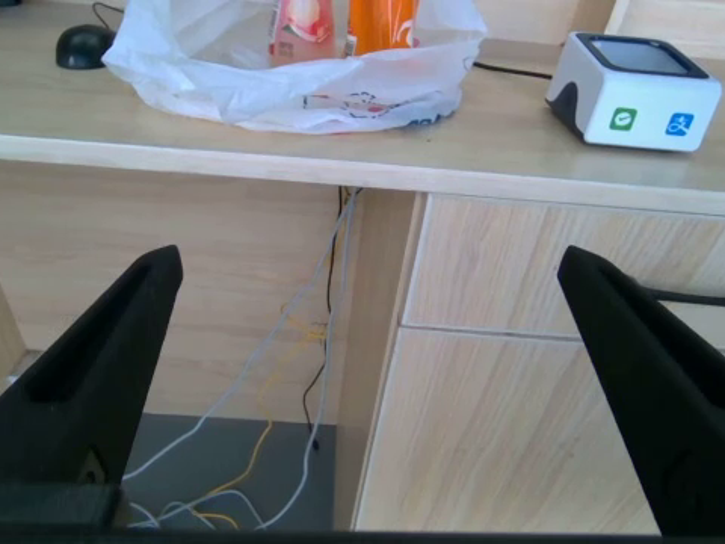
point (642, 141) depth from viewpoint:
428 millimeters
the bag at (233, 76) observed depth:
312 millimeters
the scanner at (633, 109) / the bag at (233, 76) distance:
319 millimeters
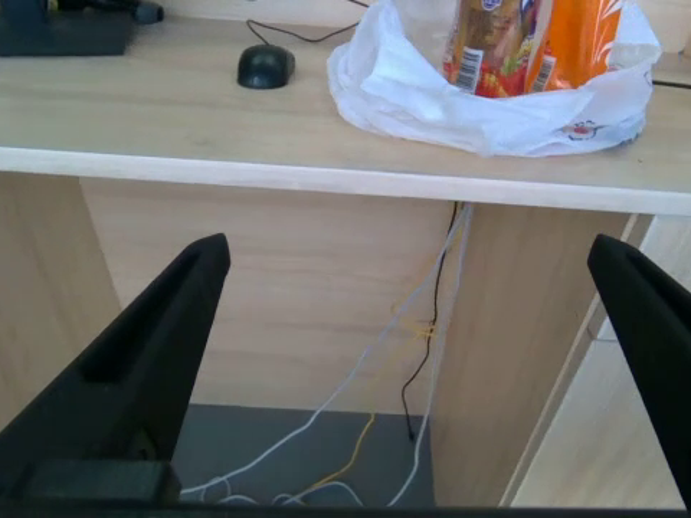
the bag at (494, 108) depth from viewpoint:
310 millimeters
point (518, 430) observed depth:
586 millimeters
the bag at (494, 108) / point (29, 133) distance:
343 millimeters
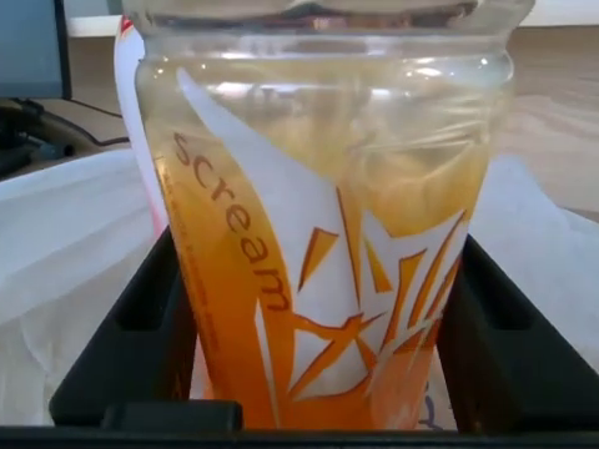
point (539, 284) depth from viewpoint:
161 millimeters
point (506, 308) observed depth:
87 millimeters
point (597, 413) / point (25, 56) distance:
516 millimeters
